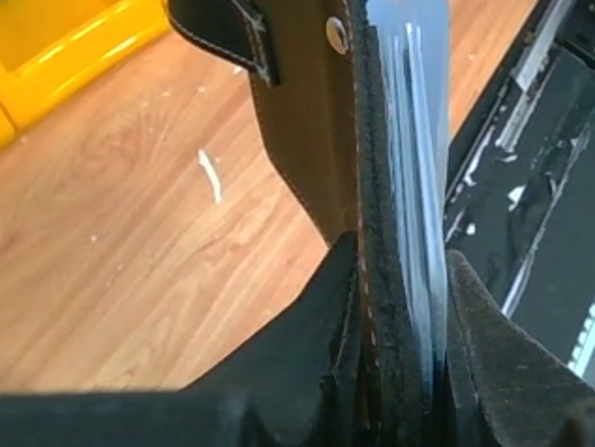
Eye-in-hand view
Q: I'm checking: the spot at (226, 387) further than 60 mm from the camera? Format: JSON
A: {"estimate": true}
Q: Distance from the spot at (222, 107) to the spot at (228, 385)? In mm, please. Format: JSON
A: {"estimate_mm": 420}
Q: In terms of depth, which comes first from the camera: the spot at (547, 215) or the spot at (423, 158)? Format: JSON
A: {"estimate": "spot at (423, 158)"}
